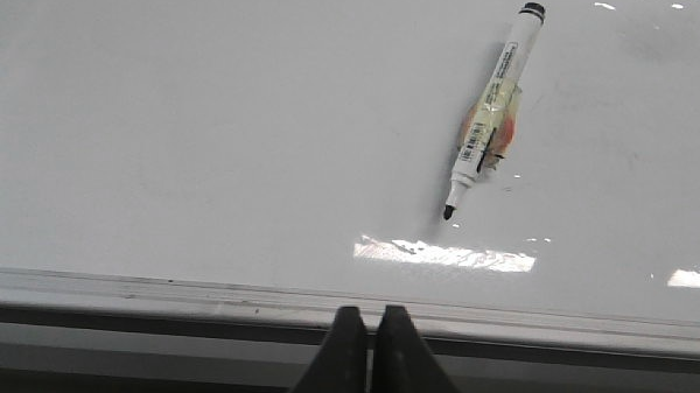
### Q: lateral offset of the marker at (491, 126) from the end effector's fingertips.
The sideways correction needed to align the end effector with the marker at (491, 126) is 0.069 meters right.

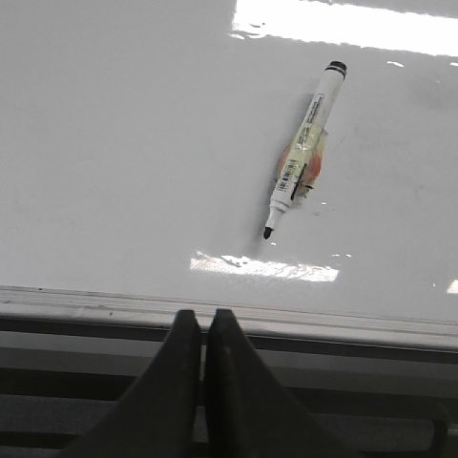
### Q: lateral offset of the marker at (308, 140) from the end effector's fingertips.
The sideways correction needed to align the end effector with the marker at (308, 140) is 0.073 meters right.

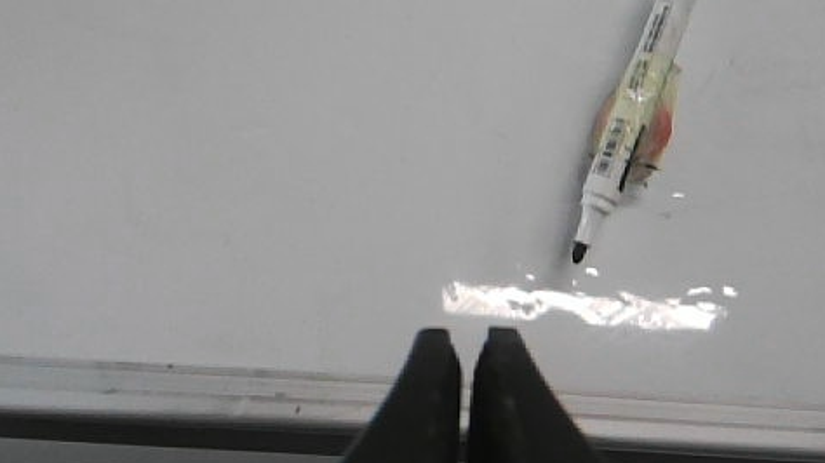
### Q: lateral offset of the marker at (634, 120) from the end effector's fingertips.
The sideways correction needed to align the end effector with the marker at (634, 120) is 0.066 meters right.

